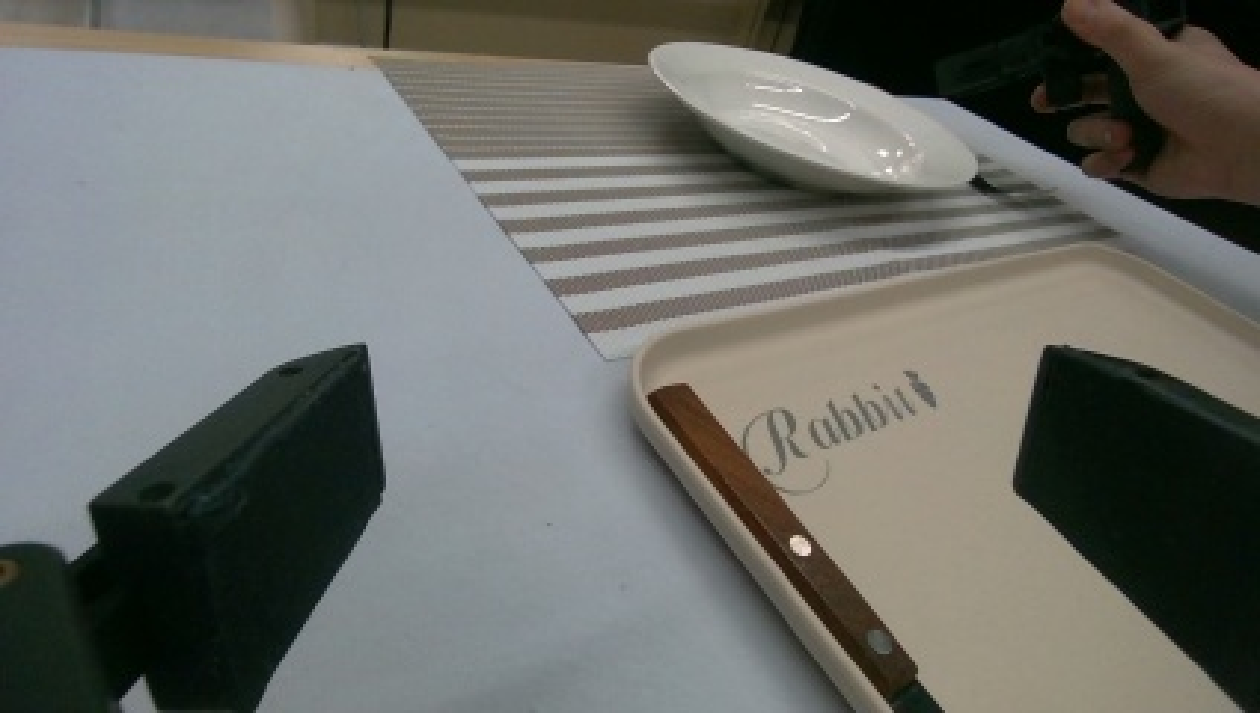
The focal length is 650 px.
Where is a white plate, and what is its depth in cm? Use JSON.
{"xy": [821, 129], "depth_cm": 46.3}
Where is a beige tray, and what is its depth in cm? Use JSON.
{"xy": [1026, 637], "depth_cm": 17.4}
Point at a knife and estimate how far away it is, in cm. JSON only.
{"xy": [824, 586], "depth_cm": 15.4}
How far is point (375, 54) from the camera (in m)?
0.443
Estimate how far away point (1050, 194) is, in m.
0.509
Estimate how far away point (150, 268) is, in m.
0.206
